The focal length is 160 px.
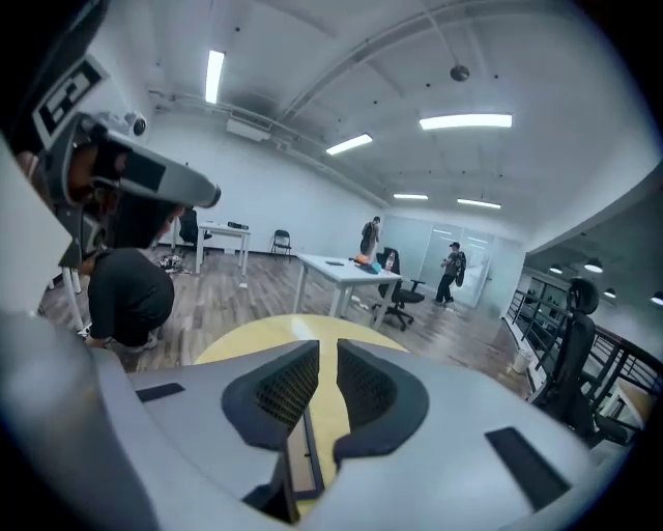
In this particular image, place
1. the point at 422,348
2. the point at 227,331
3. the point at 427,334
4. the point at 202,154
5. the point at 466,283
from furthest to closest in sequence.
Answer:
the point at 466,283, the point at 202,154, the point at 427,334, the point at 422,348, the point at 227,331

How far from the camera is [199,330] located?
1.110 metres

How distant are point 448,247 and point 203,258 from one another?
7.128 meters

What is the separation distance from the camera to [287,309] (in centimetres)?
193.9

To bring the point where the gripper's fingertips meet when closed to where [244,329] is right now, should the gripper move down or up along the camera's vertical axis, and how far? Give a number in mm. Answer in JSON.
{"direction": "down", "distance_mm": 139}

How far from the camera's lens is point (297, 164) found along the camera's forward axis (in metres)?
4.098

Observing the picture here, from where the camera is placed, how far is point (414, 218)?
574.1 centimetres

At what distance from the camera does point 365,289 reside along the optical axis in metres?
3.434

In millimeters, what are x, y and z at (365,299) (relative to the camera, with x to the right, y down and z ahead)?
(681, 691, 2912)

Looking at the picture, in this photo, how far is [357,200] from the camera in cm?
577.6

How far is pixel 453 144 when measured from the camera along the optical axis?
2544mm

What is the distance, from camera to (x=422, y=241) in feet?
18.034

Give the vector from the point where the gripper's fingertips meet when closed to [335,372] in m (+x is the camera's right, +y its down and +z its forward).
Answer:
(0.021, 0.219, 0.236)

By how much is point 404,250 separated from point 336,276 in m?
5.831

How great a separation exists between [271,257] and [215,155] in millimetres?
3055

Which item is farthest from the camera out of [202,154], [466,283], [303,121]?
[466,283]

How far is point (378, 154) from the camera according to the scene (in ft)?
13.762

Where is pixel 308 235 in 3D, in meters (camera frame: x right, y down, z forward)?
(-0.693, -0.882, 5.028)

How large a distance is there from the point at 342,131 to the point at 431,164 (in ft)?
9.150

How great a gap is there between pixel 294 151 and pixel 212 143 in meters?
2.052

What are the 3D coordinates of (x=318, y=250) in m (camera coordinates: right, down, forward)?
(-0.382, -0.440, 5.445)

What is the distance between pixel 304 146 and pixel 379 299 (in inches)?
163.96

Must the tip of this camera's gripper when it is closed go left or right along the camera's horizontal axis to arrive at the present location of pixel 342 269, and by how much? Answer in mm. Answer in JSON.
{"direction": "right", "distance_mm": 112}

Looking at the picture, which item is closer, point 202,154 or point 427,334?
point 427,334

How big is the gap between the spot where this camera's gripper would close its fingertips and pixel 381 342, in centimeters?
49.8
